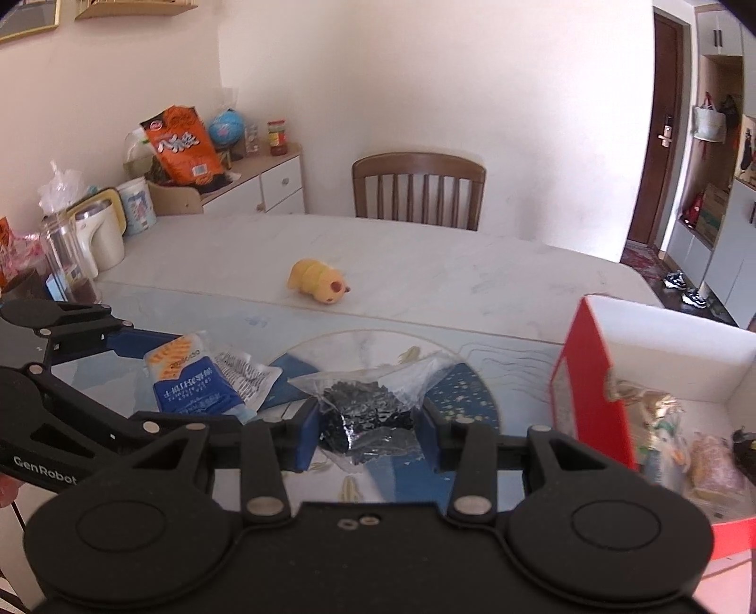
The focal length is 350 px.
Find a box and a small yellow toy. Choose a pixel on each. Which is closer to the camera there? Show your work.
Box: pixel (667, 339), depth: about 25.3 cm
Small yellow toy: pixel (313, 278), depth: about 42.7 cm
Compare the depths: 25.3 < 42.7
Closer to the camera: box
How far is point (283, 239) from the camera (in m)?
0.612
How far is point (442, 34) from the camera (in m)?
0.840
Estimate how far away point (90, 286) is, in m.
0.442
